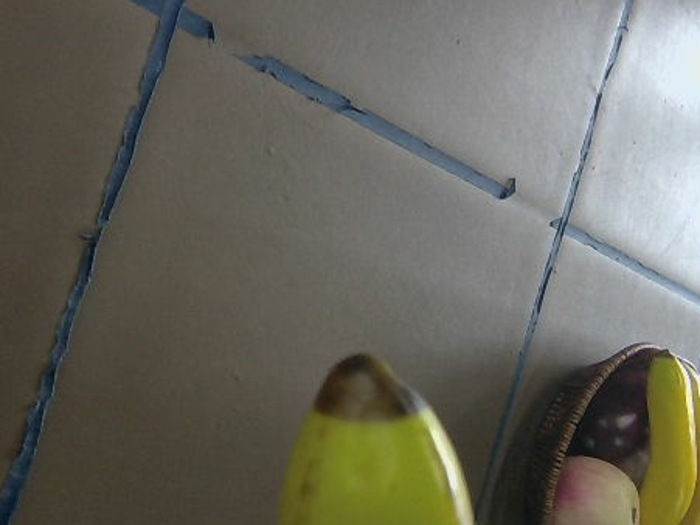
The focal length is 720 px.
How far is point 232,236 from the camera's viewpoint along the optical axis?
0.381m

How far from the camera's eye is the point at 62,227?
1.036ft

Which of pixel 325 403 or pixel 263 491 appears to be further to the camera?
pixel 263 491

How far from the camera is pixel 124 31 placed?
31.6 centimetres

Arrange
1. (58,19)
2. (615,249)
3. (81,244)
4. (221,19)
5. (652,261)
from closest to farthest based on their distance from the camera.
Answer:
1. (58,19)
2. (81,244)
3. (221,19)
4. (615,249)
5. (652,261)

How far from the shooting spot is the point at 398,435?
0.137m

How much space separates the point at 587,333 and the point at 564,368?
44mm

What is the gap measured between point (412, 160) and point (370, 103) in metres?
0.054

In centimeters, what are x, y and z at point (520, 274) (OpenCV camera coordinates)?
(13.5, 0.9, 58.3)

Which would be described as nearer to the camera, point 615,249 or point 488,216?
point 488,216

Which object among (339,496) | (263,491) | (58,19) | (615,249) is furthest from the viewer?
(615,249)

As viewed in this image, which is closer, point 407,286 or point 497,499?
point 407,286

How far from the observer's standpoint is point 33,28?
0.946ft

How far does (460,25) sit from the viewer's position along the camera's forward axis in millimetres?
472

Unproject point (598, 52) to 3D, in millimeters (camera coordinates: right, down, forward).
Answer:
(204, -173, 596)

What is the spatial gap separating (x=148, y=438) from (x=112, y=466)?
22 mm

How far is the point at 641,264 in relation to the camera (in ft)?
2.401

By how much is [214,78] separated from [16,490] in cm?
21.5

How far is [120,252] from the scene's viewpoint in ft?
1.109

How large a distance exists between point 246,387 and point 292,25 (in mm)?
202

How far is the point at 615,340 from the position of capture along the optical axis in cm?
72.4

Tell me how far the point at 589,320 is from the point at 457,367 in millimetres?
190

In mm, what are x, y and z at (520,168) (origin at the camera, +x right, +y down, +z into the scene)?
(129, -72, 554)
